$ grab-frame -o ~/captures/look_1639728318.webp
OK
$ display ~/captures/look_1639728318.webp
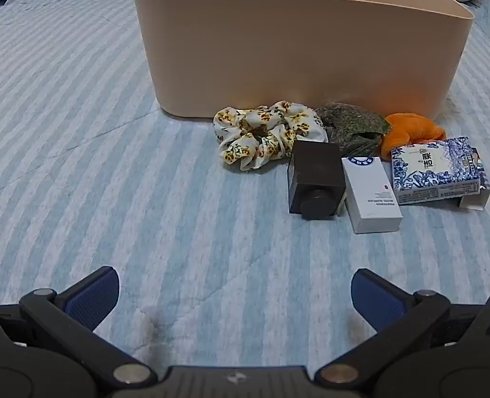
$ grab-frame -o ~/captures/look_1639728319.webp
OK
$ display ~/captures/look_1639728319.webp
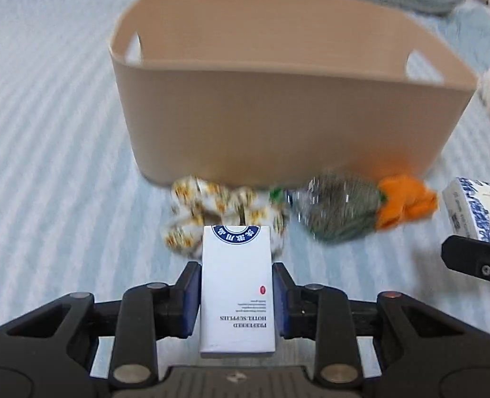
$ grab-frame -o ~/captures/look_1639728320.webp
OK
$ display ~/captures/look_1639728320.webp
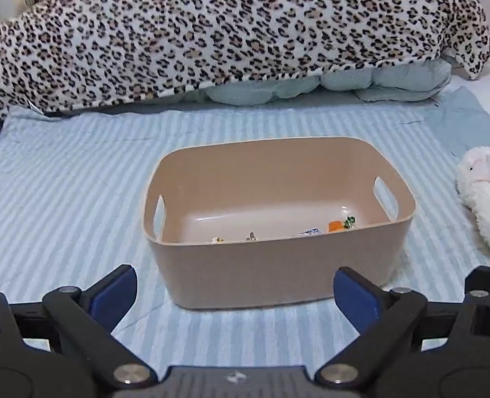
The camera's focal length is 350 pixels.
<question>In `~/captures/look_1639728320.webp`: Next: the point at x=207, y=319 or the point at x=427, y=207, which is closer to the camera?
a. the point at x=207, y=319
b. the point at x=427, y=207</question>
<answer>a</answer>
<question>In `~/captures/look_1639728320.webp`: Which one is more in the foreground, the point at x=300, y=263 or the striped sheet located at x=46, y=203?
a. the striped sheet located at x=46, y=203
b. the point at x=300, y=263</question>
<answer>b</answer>
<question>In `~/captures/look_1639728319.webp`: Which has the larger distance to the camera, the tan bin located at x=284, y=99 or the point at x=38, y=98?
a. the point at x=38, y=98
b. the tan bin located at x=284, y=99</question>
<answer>a</answer>
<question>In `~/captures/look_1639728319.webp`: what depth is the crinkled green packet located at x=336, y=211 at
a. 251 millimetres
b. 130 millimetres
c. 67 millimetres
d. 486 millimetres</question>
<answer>a</answer>
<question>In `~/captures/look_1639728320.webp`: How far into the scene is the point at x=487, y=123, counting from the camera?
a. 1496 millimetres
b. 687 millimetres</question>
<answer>b</answer>
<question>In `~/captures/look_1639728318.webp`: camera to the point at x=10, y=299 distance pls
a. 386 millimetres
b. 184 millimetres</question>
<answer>b</answer>
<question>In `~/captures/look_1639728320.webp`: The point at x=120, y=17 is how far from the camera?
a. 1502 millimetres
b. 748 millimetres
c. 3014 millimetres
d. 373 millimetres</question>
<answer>b</answer>
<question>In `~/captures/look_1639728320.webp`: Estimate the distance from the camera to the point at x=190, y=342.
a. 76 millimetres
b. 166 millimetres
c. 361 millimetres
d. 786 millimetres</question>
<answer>c</answer>
